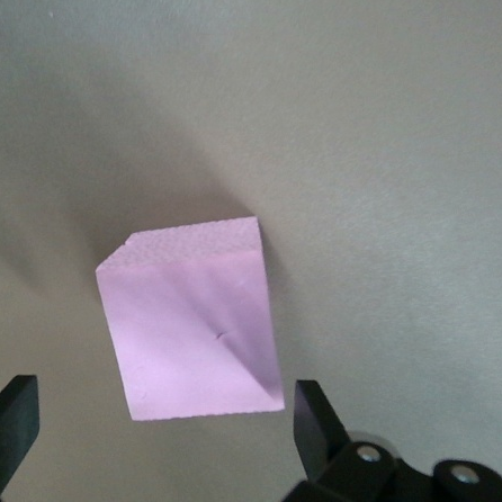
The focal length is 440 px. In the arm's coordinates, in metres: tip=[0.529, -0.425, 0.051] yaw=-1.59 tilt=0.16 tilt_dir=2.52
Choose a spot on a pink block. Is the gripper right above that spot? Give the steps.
Pink block: pixel (185, 293)
Where the gripper would land: (167, 401)
Gap right in the picture ~ 0.008 m
Gap up in the picture ~ 0.044 m
Picture right, in the arm's axes = (cos(yaw), sin(yaw)) = (cos(-1.59), sin(-1.59)) = (-0.019, -1.000)
Picture up, in the arm's axes = (-sin(yaw), cos(yaw)) = (1.000, -0.019)
Move = gap right * picture right + gap up * picture up = 0.008 * (-0.019, -1.000) + 0.044 * (1.000, -0.019) = (0.044, -0.009) m
Goal = tip + move = (0.529, -0.425) + (0.044, -0.009) = (0.573, -0.434) m
Distance to move = sqrt(0.044**2 + (-0.009)**2) = 0.045 m
Lined up (within 0.02 m)? 0.045 >= 0.02, so no
